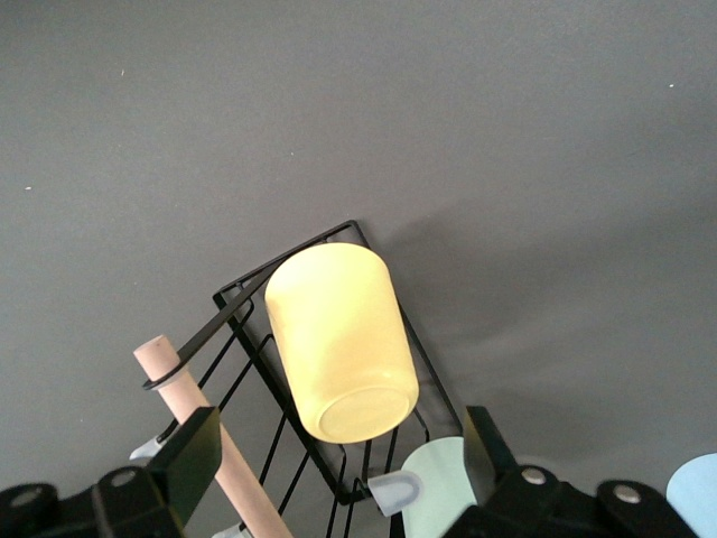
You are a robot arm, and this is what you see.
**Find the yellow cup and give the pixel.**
(340, 340)

